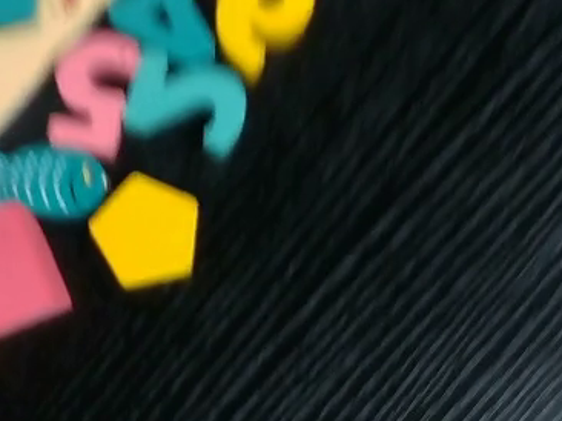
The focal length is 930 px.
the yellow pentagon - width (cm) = 3.4
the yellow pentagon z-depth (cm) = 29.9
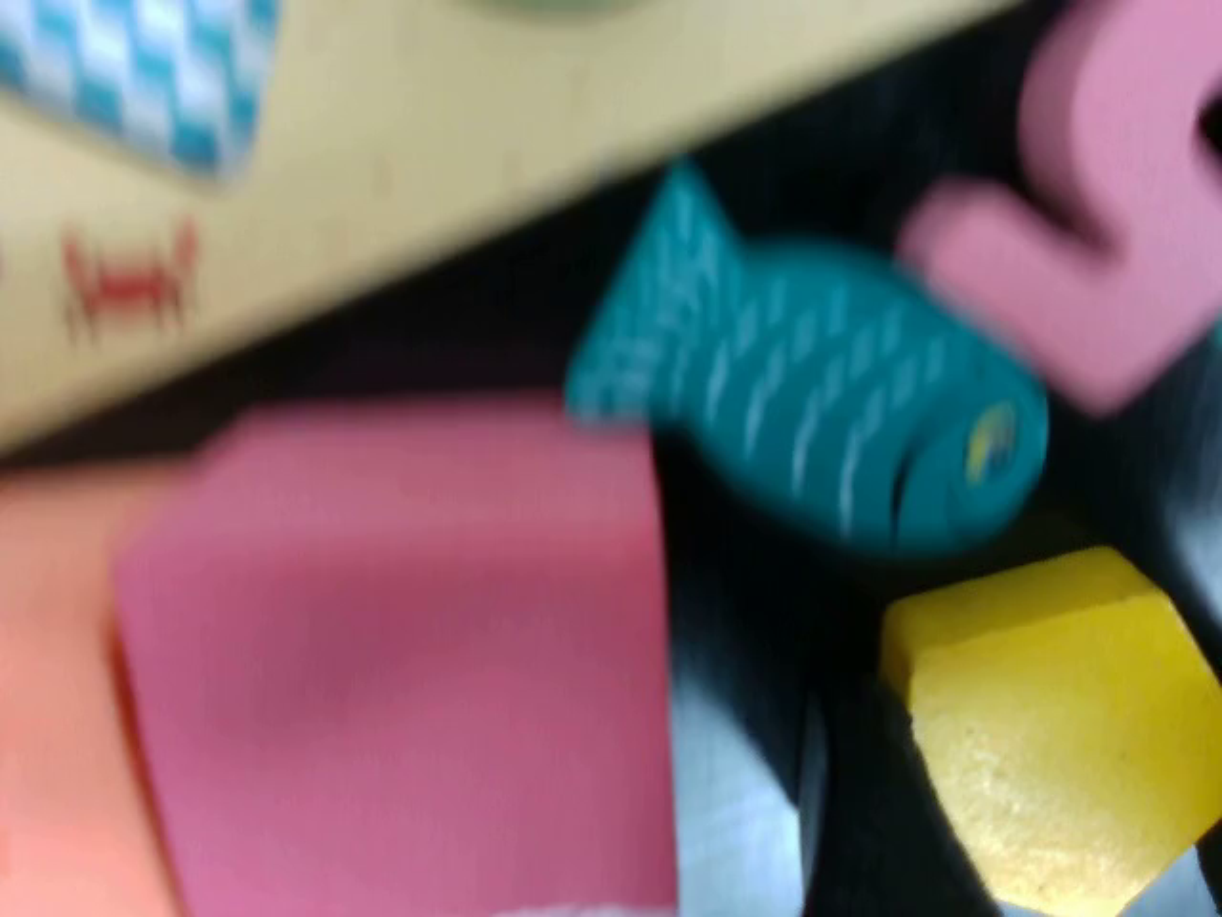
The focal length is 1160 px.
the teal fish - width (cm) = 2.4
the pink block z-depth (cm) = 8.1
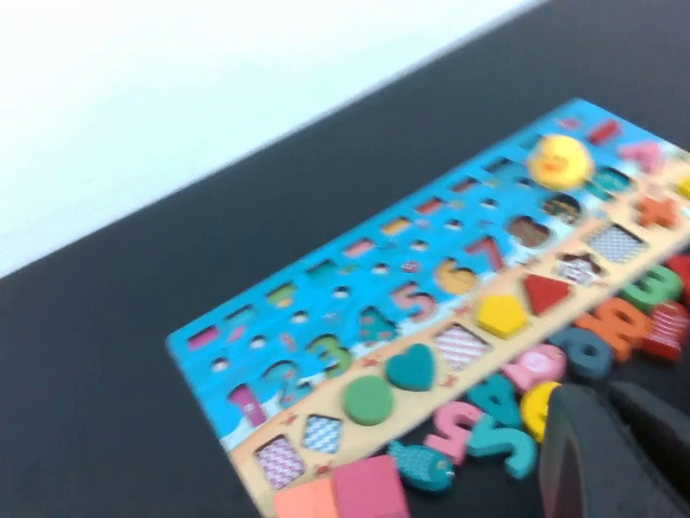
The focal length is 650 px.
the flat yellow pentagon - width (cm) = 3.6
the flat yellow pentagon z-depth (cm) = 47.2
